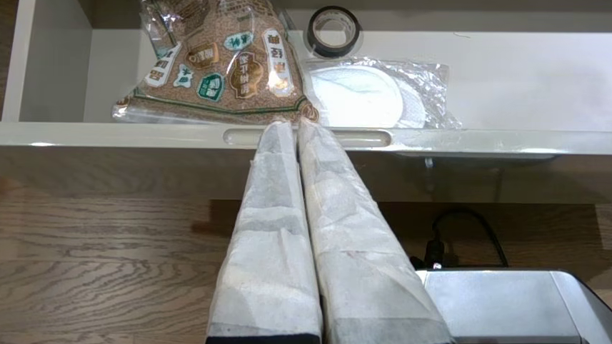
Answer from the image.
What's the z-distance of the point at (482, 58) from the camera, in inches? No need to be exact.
24 inches
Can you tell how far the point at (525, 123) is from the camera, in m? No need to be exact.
0.61 metres
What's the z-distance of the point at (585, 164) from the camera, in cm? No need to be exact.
40 centimetres
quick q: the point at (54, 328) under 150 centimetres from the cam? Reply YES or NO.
YES
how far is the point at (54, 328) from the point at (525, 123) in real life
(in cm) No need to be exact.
86 centimetres
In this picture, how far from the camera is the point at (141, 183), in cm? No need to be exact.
43 centimetres
